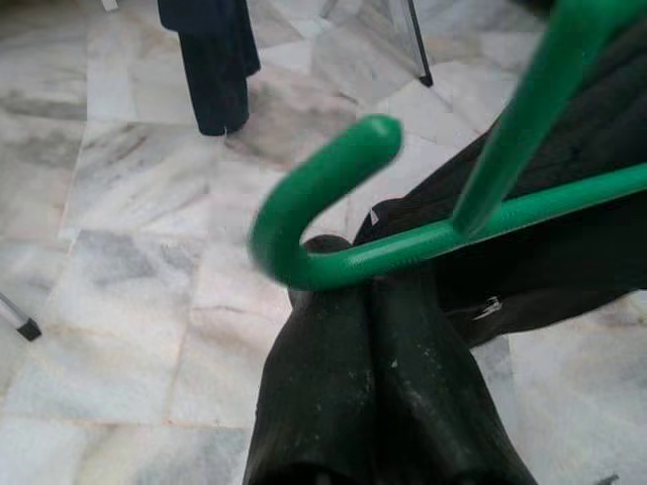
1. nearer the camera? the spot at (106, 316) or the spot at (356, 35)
spot at (106, 316)
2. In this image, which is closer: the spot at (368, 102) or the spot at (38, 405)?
spot at (38, 405)
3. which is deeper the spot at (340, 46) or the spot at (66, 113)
spot at (340, 46)
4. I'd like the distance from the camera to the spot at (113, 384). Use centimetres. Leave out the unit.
67.3
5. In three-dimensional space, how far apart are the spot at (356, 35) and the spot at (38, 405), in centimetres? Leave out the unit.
115.2
